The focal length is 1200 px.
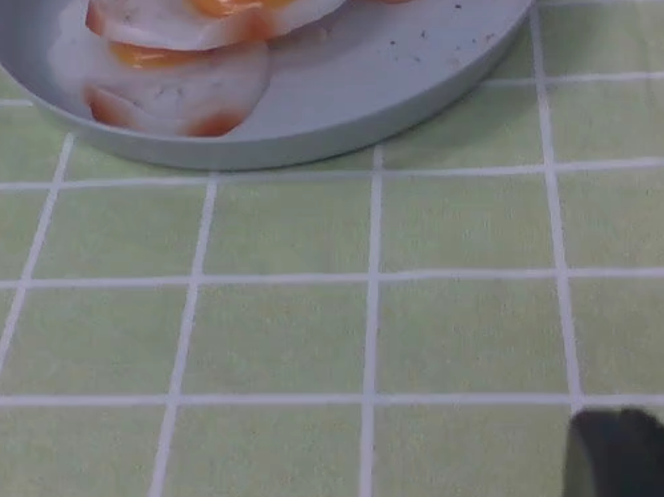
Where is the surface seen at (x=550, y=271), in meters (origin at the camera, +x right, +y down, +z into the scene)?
(0.055, 0.006, 0.311)

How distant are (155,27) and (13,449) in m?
0.143

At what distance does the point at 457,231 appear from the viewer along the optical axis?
323 millimetres

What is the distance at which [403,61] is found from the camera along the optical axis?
1.226 feet

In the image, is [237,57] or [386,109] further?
[237,57]

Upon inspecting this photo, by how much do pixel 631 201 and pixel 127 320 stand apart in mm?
137

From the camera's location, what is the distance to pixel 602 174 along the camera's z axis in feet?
1.097

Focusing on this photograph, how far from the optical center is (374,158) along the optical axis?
348 mm

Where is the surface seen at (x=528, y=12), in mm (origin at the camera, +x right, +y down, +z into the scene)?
(58, -69, 356)

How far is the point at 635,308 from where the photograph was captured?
0.300 metres

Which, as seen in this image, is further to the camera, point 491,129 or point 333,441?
point 491,129

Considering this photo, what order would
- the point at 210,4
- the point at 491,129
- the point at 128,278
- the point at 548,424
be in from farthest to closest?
1. the point at 210,4
2. the point at 491,129
3. the point at 128,278
4. the point at 548,424

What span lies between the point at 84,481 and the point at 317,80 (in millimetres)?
151

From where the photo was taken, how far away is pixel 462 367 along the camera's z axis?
292 mm

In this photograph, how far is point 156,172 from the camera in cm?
35.3

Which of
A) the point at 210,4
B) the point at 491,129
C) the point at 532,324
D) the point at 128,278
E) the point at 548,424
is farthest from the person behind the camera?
the point at 210,4

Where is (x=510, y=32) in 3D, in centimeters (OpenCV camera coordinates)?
(5.3, -6.4, 36.0)

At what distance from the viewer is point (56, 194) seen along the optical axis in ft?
1.147

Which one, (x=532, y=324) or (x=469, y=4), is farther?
(x=469, y=4)

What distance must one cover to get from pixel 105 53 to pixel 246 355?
13.2 cm

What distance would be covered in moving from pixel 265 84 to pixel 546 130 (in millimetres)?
86

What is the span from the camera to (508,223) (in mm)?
324

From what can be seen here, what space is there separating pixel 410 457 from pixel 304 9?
0.158m
